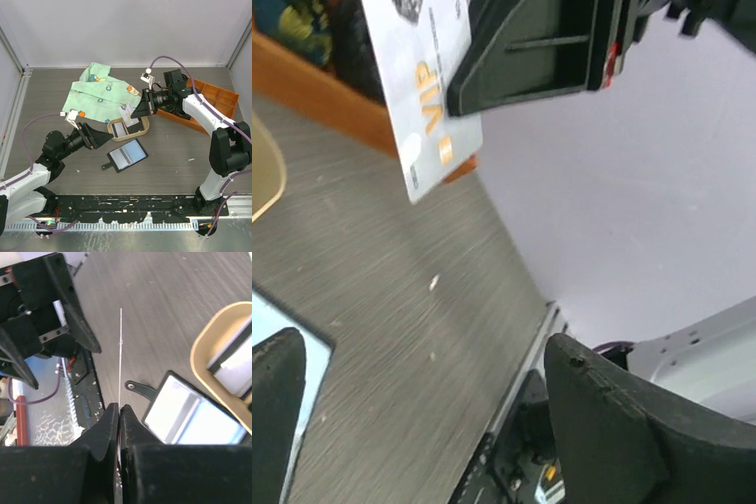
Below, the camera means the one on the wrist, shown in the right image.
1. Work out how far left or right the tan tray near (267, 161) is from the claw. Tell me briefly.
I'd say 109mm to the left.
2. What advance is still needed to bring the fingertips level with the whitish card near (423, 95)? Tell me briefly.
That'd be 94mm.
